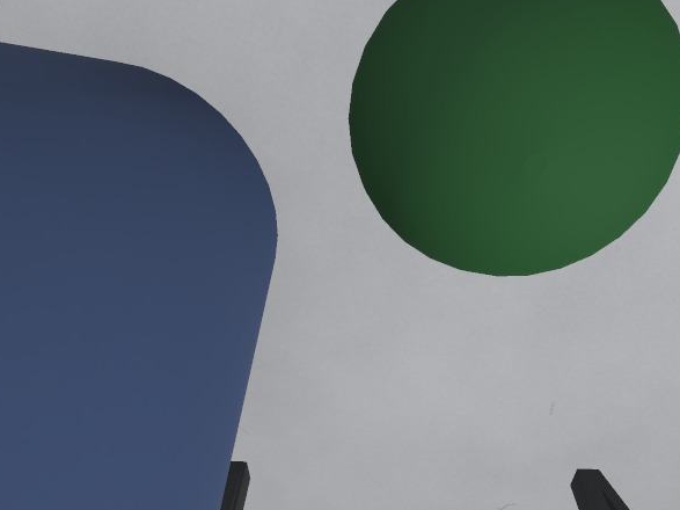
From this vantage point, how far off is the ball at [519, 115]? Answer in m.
0.045
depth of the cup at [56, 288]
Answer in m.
0.033
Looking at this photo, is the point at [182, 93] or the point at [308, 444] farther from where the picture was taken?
point at [308, 444]
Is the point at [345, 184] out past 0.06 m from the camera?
Yes
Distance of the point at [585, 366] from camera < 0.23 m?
Yes
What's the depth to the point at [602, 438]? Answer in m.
0.114
